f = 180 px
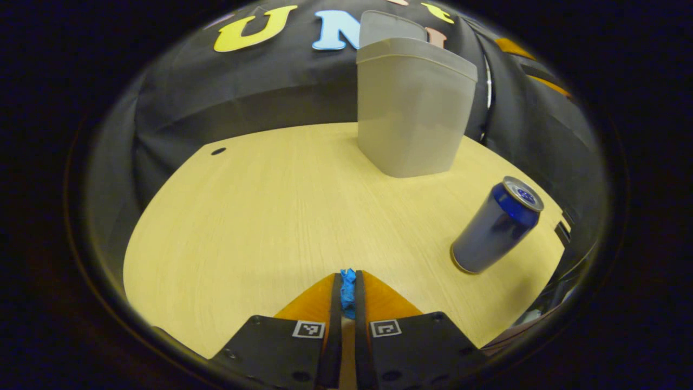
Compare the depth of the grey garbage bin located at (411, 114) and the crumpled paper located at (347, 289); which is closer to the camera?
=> Comparing the grey garbage bin located at (411, 114) with the crumpled paper located at (347, 289), the nearer to the camera is the crumpled paper.
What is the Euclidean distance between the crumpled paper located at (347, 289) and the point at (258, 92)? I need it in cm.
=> Measured point to point, the crumpled paper located at (347, 289) and the point at (258, 92) are 78.7 centimetres apart.
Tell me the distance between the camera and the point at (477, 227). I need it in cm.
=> The camera sees the point at (477, 227) at a depth of 14.1 centimetres.
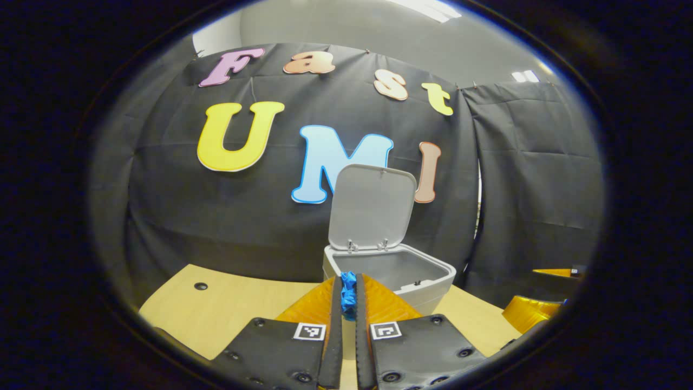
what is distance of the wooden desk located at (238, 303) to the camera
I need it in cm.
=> The wooden desk located at (238, 303) has a depth from the camera of 42.3 centimetres.
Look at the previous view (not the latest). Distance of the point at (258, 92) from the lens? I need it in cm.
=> The point at (258, 92) appears at a camera distance of 51.1 centimetres.
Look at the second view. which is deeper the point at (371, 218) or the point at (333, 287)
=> Between the point at (371, 218) and the point at (333, 287), the greater distance from the camera belongs to the point at (371, 218).
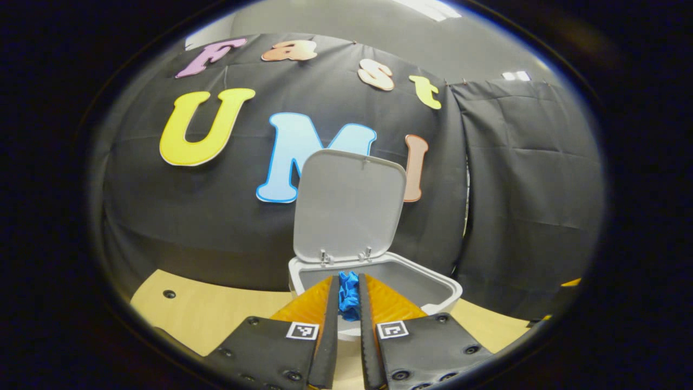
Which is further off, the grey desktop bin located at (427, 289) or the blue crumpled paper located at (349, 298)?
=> Given the grey desktop bin located at (427, 289) and the blue crumpled paper located at (349, 298), the farther one from the lens is the grey desktop bin.
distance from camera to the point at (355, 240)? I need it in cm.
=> From where the picture was taken, the point at (355, 240) is about 33.5 centimetres away.
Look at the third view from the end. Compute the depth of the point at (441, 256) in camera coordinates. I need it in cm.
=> The point at (441, 256) is at a depth of 18.4 centimetres.
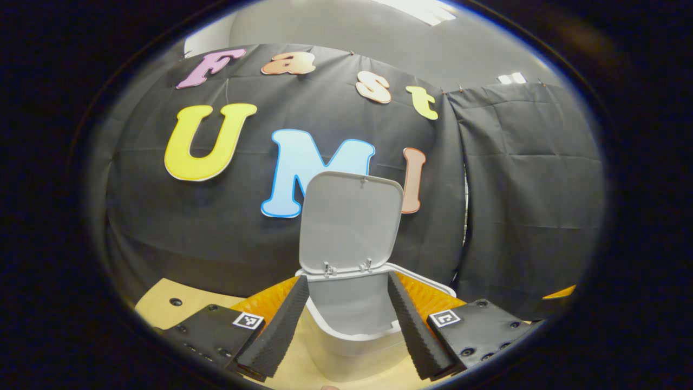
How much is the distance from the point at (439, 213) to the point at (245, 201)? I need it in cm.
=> The point at (245, 201) lies at a distance from the point at (439, 213) of about 92.8 centimetres.
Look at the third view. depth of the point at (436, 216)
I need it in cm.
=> The camera sees the point at (436, 216) at a depth of 82.3 centimetres.
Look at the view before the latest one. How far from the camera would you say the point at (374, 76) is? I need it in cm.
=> Relative to the camera, the point at (374, 76) sits at a depth of 65.3 centimetres.
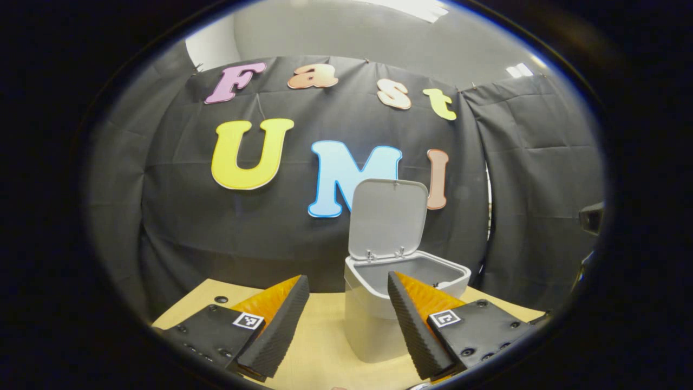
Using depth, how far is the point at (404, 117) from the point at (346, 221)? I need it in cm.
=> Straight-line distance, the point at (404, 117) to the point at (346, 221): 69.9 centimetres.
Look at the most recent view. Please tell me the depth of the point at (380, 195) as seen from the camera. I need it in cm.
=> The estimated depth of the point at (380, 195) from the camera is 41.5 centimetres.
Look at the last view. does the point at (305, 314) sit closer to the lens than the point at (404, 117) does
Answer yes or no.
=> yes
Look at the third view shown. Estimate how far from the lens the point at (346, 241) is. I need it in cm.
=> Judging by eye, the point at (346, 241) is 32.7 centimetres from the camera.
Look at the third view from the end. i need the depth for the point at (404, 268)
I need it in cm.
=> The estimated depth of the point at (404, 268) from the camera is 31.2 centimetres.
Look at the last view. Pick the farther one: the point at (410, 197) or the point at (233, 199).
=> From the camera's viewpoint, the farther of the point at (410, 197) and the point at (233, 199) is the point at (233, 199).
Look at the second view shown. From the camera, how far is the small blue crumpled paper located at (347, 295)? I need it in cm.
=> The camera is separated from the small blue crumpled paper located at (347, 295) by 11.5 centimetres.
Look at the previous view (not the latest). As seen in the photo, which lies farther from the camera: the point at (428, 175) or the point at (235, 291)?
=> Of the point at (428, 175) and the point at (235, 291), the camera is farther from the point at (428, 175).
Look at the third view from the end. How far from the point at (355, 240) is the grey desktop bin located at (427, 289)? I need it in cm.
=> The real-world distance between the grey desktop bin located at (427, 289) and the point at (355, 240) is approximately 17.8 centimetres.
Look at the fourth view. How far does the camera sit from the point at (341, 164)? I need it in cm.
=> The point at (341, 164) appears at a camera distance of 64.0 centimetres.
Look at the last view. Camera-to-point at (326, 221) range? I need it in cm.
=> The distance between the lens and the point at (326, 221) is 67.8 centimetres.
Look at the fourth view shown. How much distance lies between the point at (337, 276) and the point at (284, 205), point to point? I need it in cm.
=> The actual distance between the point at (337, 276) and the point at (284, 205) is close to 33.6 centimetres.
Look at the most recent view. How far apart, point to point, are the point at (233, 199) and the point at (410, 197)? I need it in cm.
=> The 3D distance between the point at (233, 199) and the point at (410, 197) comes to 67.4 centimetres.
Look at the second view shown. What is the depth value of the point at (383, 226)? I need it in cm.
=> The distance from the camera to the point at (383, 226) is 43.5 centimetres.
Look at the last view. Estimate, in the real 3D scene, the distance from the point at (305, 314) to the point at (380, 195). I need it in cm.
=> The vector from the point at (305, 314) to the point at (380, 195) has a length of 55.2 centimetres.
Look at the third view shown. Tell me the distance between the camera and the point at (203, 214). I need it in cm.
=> The point at (203, 214) sits 44.7 centimetres from the camera.
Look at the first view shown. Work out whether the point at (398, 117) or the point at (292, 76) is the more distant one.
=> Ranking the point at (398, 117) and the point at (292, 76) by depth, the farther comes out as the point at (292, 76).
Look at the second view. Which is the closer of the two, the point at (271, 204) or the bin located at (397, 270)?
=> Of the two, the point at (271, 204) and the bin located at (397, 270), the one nearest the camera is the bin located at (397, 270).
